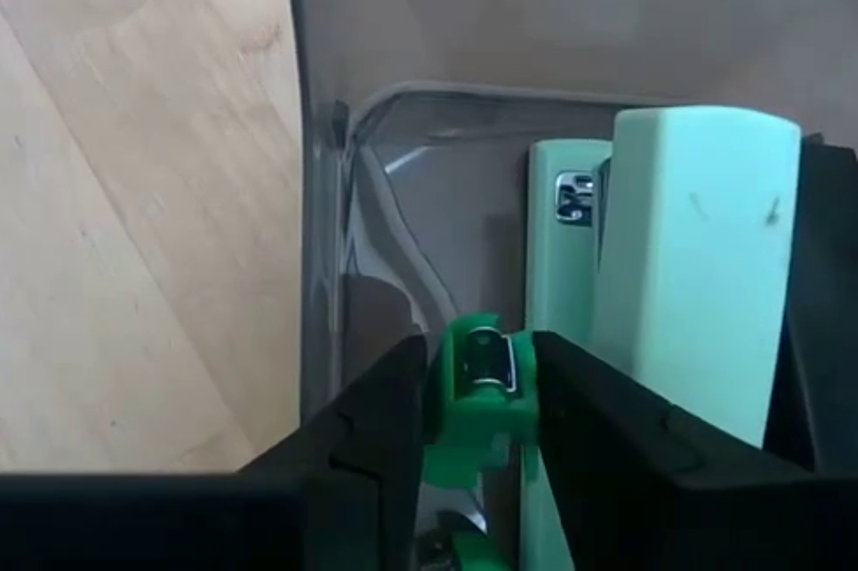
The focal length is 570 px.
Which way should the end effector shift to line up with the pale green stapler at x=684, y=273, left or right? Right
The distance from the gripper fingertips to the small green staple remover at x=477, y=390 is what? 0.8 inches
